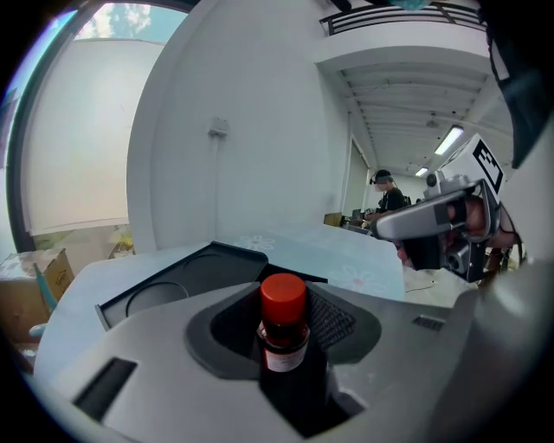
Point (290, 242) is it farther from camera than the small bottle @ (283, 325)? True or false?
Answer:
true
What is the distance between the camera and point (332, 219)? I need it in centimetres. A rough figure will do. Tell me briefly.
Answer:
Looks like 179 centimeters.
Nearer to camera: point (168, 236), or point (386, 135)? Answer in a sentence.
Answer:
The nearer one is point (168, 236).
Find the distance between point (357, 142) and the small bottle @ (283, 325). I need it in centimetres. A rough figure will do. Tell me briefly.
Answer:
About 355 centimeters.
Is the gap between the camera and point (357, 142) smaller than 200 centimeters? True or false?
Answer:
false
Does the camera see point (288, 174) from a shorter distance than point (191, 270)? True or false?
Answer:
false
Distance from point (168, 236) to point (386, 135)? I need it in centimetres. A rough figure will do. Tell me briefly.
Answer:
About 417 centimeters apart.
How much is the distance from point (191, 270) to point (290, 242)? I need it in centimetres. A rough figure will do. Answer in a sentence.
Answer:
That's roughly 38 centimeters.
